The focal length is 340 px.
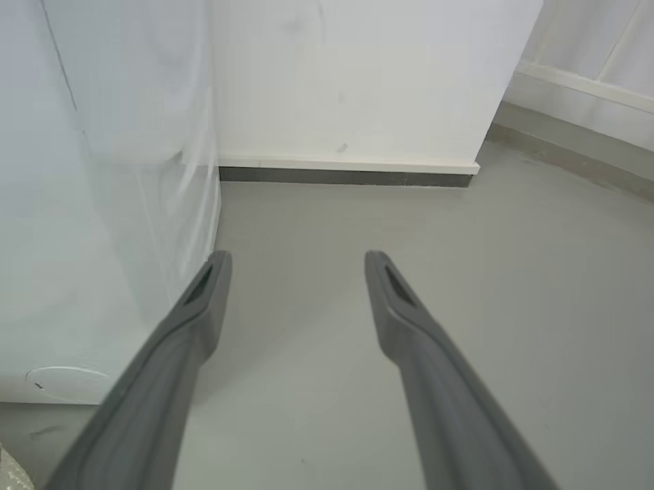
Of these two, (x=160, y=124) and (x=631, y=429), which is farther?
(x=631, y=429)

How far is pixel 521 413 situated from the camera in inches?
20.49

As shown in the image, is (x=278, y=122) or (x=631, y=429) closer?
(x=631, y=429)

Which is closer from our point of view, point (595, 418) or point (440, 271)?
point (595, 418)

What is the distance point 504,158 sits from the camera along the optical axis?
3.793 feet

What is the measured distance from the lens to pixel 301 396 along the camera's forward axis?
1.632 feet

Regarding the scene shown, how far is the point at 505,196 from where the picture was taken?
986 mm

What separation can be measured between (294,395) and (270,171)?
591 mm

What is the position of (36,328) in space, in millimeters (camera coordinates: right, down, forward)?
(-272, 79, 287)

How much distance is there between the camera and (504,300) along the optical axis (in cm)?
69.2

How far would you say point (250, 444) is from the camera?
0.44m

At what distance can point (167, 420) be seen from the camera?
63mm

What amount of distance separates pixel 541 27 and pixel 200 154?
1.40m

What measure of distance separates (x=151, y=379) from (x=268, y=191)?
2.765 ft

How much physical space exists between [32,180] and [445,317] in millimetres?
627

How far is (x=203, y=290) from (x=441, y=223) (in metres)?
0.83

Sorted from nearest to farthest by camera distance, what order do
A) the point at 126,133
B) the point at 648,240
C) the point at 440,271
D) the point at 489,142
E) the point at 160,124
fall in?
the point at 126,133, the point at 160,124, the point at 440,271, the point at 648,240, the point at 489,142

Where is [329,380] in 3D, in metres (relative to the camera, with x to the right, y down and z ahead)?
(0.003, 0.207, 0.521)

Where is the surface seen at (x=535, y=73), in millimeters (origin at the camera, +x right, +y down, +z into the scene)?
(787, -651, 1326)

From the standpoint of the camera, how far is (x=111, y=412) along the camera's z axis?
0.193 ft

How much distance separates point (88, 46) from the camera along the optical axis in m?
0.18

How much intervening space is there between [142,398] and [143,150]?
10.48 inches

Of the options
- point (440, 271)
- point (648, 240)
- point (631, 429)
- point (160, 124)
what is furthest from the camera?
point (648, 240)
